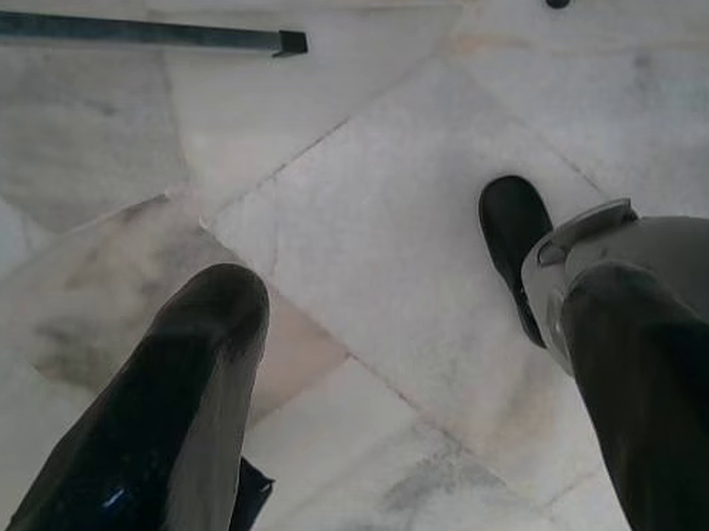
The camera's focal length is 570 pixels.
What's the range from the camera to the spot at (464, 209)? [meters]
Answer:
0.607 meters
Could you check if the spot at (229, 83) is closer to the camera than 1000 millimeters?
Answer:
yes
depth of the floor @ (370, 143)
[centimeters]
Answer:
60.2 centimeters
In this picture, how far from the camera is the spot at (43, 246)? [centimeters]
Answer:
67.4 centimeters
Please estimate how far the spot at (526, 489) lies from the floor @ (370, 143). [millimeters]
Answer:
428 millimeters
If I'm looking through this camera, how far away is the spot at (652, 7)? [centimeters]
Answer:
54.9 centimeters
